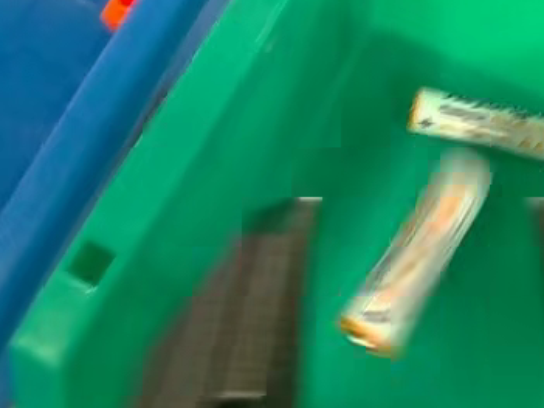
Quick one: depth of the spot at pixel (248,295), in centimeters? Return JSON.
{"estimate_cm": 7}
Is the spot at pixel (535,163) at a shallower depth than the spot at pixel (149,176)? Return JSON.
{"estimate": false}
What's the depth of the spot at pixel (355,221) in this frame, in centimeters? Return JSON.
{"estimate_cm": 21}
